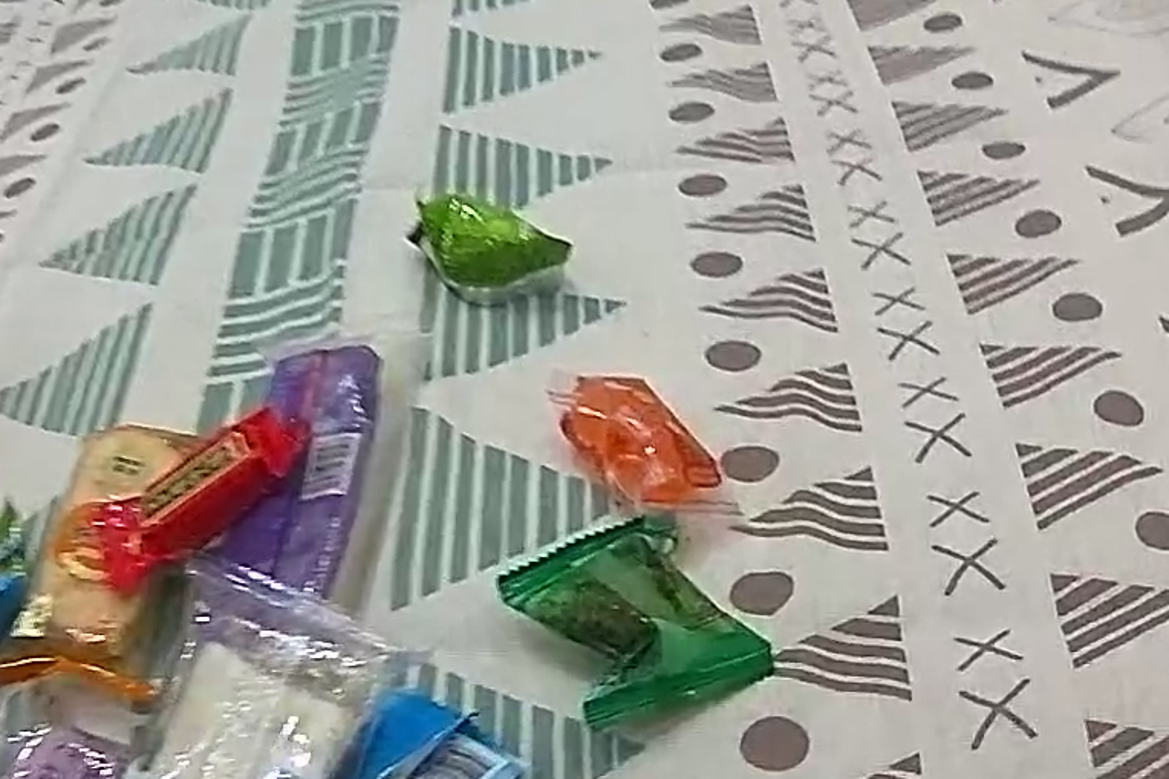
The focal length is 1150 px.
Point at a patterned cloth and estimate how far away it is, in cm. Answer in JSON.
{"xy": [1079, 311], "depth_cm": 35.2}
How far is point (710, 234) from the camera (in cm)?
40.9
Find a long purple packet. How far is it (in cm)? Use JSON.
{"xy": [297, 533], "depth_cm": 32.8}
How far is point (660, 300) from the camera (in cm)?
39.4
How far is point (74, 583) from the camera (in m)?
0.334
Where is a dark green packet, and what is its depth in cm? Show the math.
Location: (611, 588)
Endpoints: (577, 537), (690, 703)
Apparent span = sqrt((690 - 577)^2 + (703 - 537)^2) = 201 px
True span: about 5.4 cm
Depth = focal length * true span / apparent span = 1150 * 5.4 / 201 = 30.9 cm
